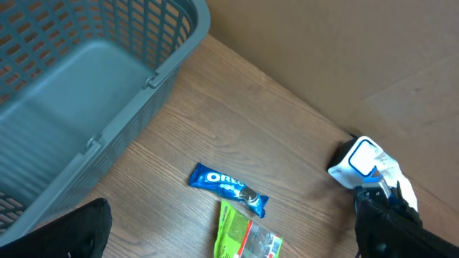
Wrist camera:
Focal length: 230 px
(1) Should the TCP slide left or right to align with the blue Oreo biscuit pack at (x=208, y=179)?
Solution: Confirmed: left.
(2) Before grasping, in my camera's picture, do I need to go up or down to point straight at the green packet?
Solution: Down, in its own frame.
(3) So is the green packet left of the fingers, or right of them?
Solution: Going by the photo, right.
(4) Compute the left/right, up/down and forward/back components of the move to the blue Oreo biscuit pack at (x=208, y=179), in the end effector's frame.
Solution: It's 50 mm to the left, 253 mm down and 344 mm forward.
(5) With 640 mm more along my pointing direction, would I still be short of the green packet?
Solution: No
